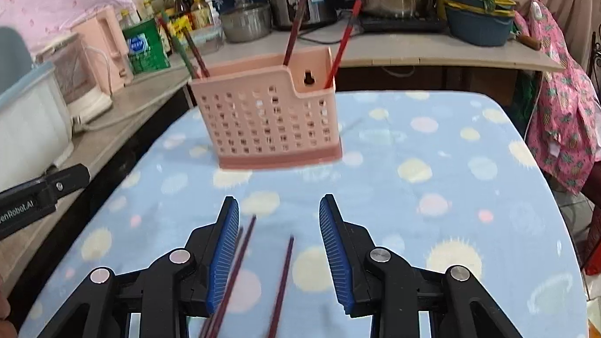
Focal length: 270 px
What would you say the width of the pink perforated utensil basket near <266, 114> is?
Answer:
0.178 meters
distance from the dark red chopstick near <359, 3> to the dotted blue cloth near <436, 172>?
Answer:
0.240 meters
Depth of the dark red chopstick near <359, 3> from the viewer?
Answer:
0.311 meters
